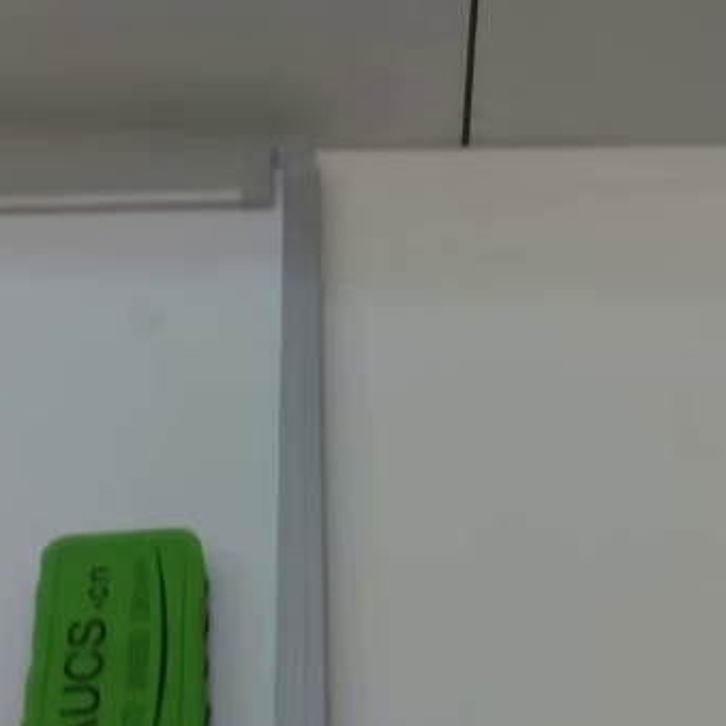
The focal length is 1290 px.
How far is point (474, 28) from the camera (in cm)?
58.7
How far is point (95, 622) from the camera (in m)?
0.434
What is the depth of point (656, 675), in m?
0.431
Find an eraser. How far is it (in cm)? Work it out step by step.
Pixel: (112, 684)
Edges: (26, 686), (206, 686)
Size in the image = 206 - 26 = 180 px
Actual size ~ 5.8 cm
Distance from the camera = focal length * actual size / size in the image = 1290 * 5.8 / 180 = 41.6 cm
